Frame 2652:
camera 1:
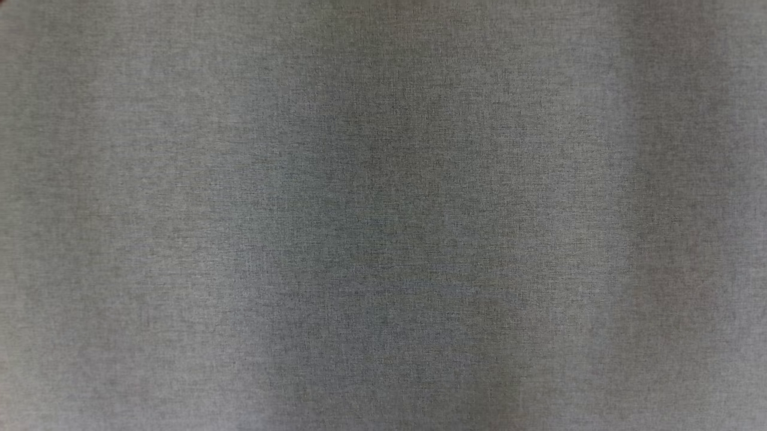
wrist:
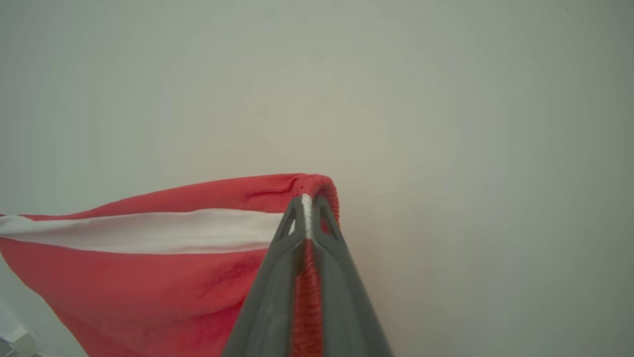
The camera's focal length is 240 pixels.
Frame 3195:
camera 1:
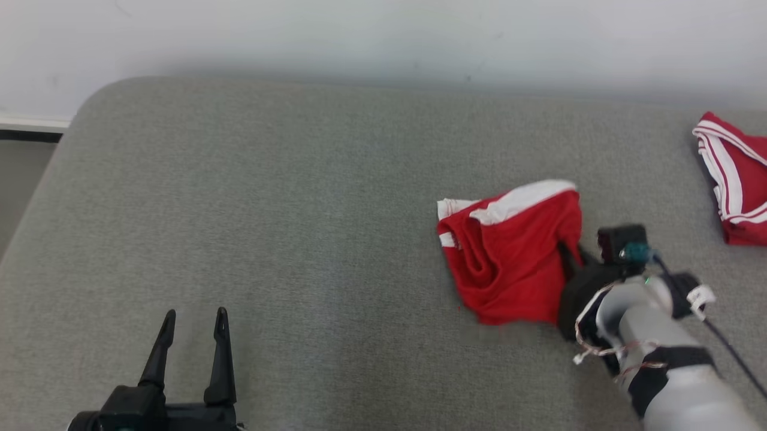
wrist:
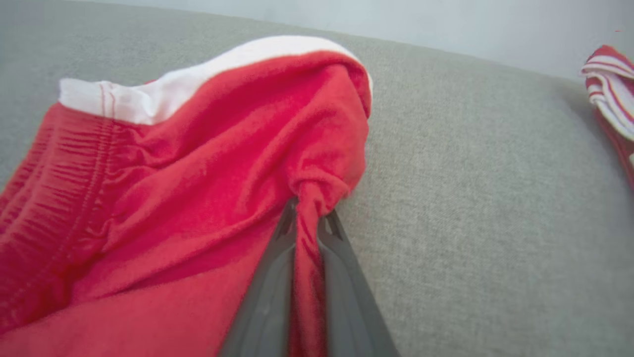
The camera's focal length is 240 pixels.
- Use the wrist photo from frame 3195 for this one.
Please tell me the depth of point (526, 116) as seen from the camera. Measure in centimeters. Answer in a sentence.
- Point (526, 116) has a depth from the camera of 18.3 cm.
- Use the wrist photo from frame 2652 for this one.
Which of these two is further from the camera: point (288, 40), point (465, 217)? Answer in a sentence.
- Of point (288, 40) and point (465, 217), the one sitting further away is point (288, 40).
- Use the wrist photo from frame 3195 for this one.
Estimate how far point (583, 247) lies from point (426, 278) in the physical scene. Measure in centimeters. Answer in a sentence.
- As the crow flies, point (426, 278) to point (583, 247) is 9.5 cm.
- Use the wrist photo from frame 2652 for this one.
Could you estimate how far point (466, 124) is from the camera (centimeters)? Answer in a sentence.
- Point (466, 124) is at a depth of 19.5 cm.
